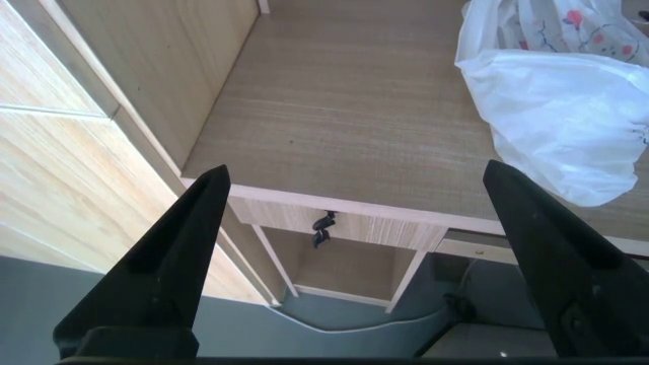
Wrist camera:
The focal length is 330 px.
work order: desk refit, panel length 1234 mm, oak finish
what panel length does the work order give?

1234 mm

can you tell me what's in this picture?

a gripper's view looking down at a wooden desk with a plastic bag on top, a drawer and open shelf space below, and a light wood cabinet on the left.

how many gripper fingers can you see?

there are two gripper fingers in view.

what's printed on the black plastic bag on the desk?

the bag is actually white, and it has some pink or red designs on it.

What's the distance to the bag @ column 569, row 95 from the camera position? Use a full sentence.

The bag @ column 569, row 95 has a depth from the camera of 273mm.

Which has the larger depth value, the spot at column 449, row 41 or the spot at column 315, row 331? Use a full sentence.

As for the spot at column 449, row 41 and the spot at column 315, row 331, the farther away is the spot at column 315, row 331.

